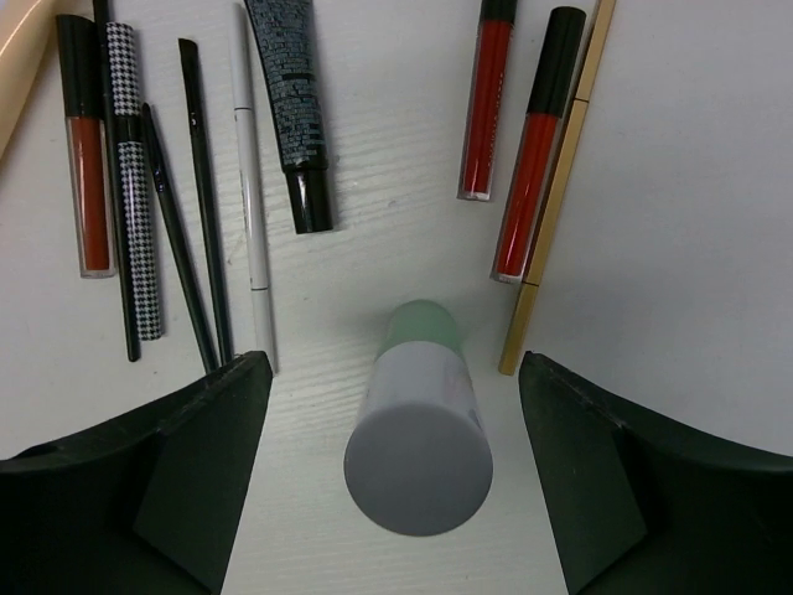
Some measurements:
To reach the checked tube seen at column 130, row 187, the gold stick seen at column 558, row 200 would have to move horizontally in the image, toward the left.
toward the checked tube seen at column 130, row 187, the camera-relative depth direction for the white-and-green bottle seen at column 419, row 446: farther
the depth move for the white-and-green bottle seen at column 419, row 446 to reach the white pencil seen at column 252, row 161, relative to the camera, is farther
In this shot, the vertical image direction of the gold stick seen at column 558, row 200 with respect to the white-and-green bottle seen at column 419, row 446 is up.
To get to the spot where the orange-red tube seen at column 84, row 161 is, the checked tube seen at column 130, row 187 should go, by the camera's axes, 17 mm left, 10 mm up and 3 mm back.
